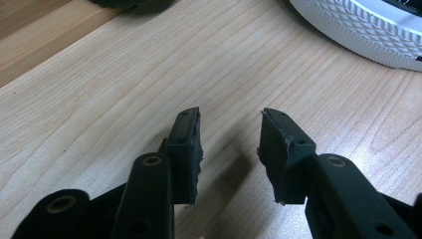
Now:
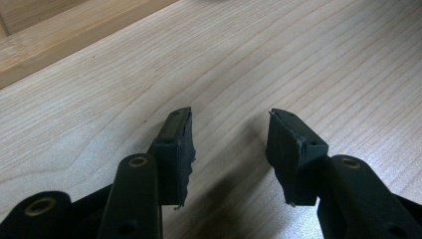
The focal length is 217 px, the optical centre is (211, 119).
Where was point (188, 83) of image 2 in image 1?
[106, 109]
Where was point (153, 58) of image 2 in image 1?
[73, 88]
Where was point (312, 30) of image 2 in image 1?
[225, 43]
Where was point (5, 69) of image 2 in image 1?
out of view
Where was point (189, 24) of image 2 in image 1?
[108, 50]
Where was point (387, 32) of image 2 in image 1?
[296, 38]
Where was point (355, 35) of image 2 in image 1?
[266, 44]
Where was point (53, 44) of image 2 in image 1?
out of view
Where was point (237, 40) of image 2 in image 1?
[153, 61]
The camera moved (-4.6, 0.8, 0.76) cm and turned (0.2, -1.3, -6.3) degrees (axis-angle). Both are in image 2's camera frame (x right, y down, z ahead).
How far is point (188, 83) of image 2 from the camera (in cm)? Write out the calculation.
Match in image 1: (106, 109)
Lens distortion: small
Corrected for the turn = (106, 109) rotated by (-0.2, 1.3, 6.3) degrees = (114, 99)
Parallax in x = 114 - 188 = -74 px
Pixels from centre = 114 - 211 = -97 px
Depth = (focal length * move right - pixels from centre * move ahead) / parallax = (217 * (-4.6) - (-97) * 0.76) / (-74) = (-998.2 - (-73.72)) / (-74) = -924.48 / (-74) = 12.5 cm
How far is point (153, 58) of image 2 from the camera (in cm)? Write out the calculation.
Match in image 1: (73, 88)
Lens distortion: small
Corrected for the turn = (73, 88) rotated by (-0.2, 1.3, 6.3) degrees = (84, 75)
Parallax in x = 84 - 153 = -69 px
Pixels from centre = 84 - 211 = -127 px
Depth = (focal length * move right - pixels from centre * move ahead) / parallax = (217 * (-4.6) - (-127) * 0.76) / (-69) = (-998.2 - (-96.52)) / (-69) = -901.68 / (-69) = 13.1 cm
